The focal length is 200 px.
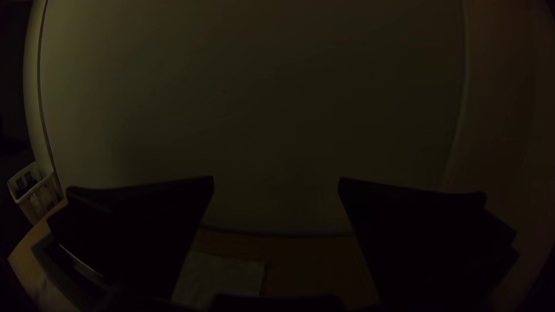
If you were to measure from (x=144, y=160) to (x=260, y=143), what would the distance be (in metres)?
0.35

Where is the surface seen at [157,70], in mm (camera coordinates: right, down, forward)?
(-274, -141, 383)

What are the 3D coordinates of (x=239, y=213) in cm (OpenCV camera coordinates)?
(-10.1, 22.6, 51.0)

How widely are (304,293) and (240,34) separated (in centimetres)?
56.5

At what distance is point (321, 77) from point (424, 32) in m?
0.31

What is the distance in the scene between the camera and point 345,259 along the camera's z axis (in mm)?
411

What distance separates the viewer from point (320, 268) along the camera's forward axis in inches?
15.45

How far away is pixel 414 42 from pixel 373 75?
5.92 inches

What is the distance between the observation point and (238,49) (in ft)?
1.21

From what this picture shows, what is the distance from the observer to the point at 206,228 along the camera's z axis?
0.52 meters

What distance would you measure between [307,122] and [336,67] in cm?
13.2

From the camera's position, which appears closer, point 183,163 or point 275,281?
point 275,281

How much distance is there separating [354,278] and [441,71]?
56.6 cm

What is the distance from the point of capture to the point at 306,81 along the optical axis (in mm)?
394

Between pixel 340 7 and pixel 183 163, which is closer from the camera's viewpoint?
pixel 340 7

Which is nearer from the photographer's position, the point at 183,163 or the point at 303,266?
the point at 303,266

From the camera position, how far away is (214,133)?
436 mm

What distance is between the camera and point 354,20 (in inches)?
13.65

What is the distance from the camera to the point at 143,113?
1.387ft

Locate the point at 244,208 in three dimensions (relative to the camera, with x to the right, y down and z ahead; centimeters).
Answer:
(-8.7, 20.8, 50.5)

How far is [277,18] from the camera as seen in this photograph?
346mm
